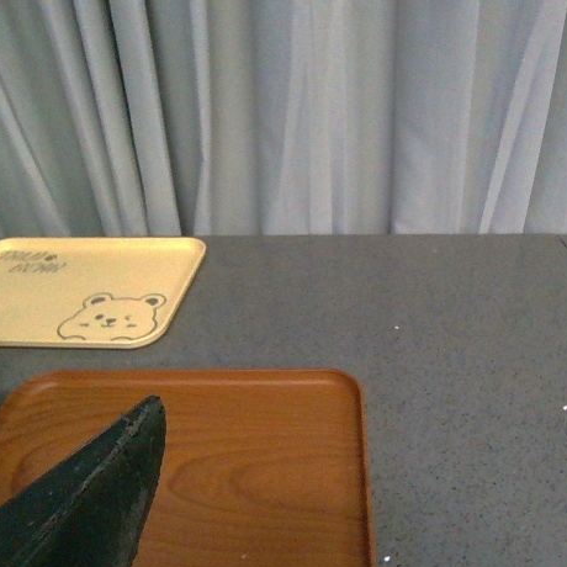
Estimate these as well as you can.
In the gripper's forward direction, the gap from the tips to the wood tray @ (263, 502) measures 15.2 centimetres.
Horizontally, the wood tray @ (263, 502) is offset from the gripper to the left.
